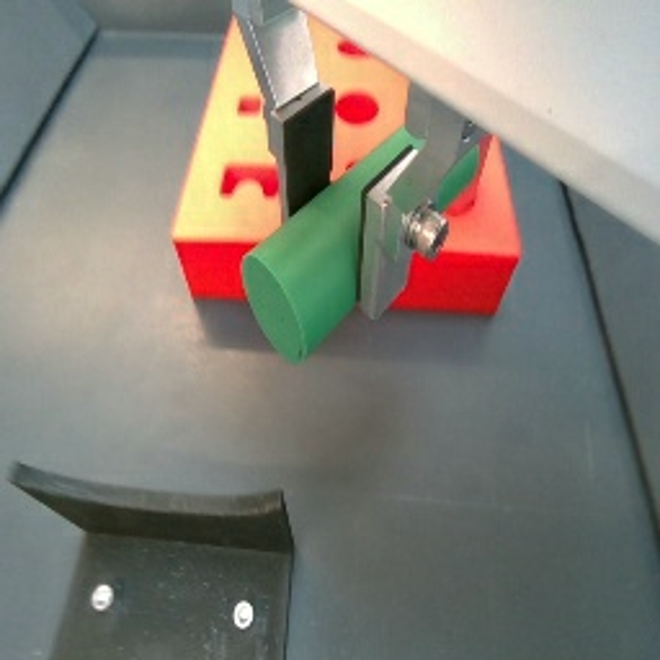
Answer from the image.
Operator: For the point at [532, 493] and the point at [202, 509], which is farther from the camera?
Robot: The point at [532, 493]
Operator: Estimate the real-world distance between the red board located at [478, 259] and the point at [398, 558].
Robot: 148 mm
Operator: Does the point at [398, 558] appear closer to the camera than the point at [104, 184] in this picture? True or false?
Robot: True
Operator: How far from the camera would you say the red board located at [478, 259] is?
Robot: 260 mm
